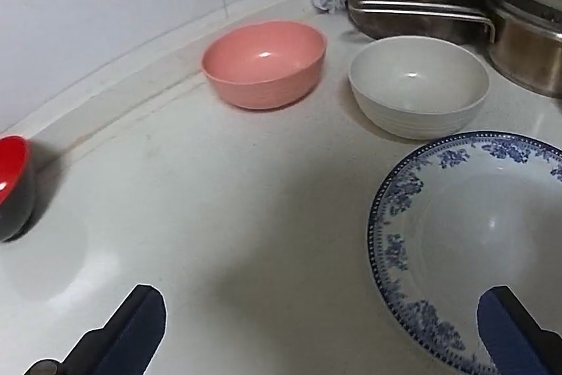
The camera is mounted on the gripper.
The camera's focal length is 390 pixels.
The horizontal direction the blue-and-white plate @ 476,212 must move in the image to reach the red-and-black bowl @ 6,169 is left.
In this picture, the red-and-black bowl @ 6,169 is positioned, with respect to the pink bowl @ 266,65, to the left.
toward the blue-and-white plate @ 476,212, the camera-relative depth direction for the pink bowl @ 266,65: closer
